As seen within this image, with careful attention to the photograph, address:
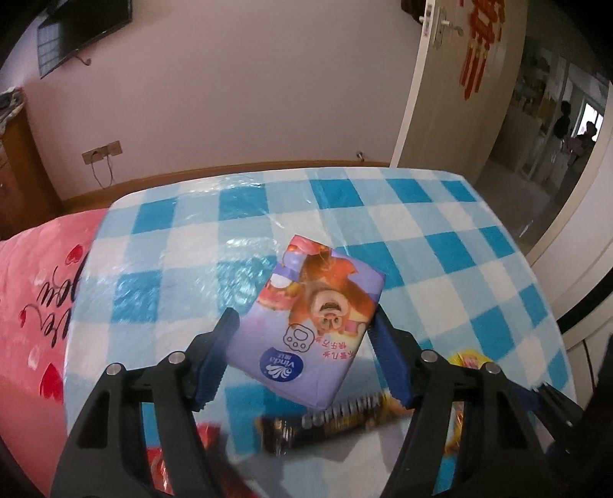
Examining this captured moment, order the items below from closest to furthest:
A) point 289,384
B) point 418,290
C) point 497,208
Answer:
point 289,384
point 418,290
point 497,208

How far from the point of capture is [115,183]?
114.3 cm

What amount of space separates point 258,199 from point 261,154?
3.707 feet

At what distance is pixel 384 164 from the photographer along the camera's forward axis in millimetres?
1419

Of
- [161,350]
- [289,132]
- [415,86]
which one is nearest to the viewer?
[161,350]

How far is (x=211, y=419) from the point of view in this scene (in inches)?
4.90

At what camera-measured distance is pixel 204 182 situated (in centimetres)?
28.1

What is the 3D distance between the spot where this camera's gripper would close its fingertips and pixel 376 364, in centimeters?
8.2

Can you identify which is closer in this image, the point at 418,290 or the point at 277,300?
the point at 277,300

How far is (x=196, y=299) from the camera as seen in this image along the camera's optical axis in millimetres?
183

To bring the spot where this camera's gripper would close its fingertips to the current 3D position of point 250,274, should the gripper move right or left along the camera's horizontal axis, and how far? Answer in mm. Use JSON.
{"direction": "left", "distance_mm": 46}

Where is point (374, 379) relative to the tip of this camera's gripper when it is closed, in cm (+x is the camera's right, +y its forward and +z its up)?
(5.3, 2.0, -6.2)

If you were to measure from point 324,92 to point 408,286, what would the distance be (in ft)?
3.863

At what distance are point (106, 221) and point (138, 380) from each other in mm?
275

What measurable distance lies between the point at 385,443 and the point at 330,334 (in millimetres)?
116

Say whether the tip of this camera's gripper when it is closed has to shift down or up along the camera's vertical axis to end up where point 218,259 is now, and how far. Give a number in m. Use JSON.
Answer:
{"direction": "up", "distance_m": 0.026}

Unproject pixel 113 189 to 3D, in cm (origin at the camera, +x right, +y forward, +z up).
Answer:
(-126.5, 115.8, 40.6)

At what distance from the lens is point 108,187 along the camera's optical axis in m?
1.138

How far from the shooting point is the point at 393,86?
1004 mm

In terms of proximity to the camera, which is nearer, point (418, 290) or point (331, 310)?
point (331, 310)

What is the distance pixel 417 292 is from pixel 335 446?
0.151m

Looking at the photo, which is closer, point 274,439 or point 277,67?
point 274,439

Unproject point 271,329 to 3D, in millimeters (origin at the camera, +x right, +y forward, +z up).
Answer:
(-13, 95, -34)

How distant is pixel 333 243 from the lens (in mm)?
232

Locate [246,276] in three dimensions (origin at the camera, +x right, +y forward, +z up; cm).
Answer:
(-4.9, 20.2, -2.3)

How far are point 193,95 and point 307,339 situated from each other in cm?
127.3

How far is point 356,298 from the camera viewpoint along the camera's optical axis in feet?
0.338
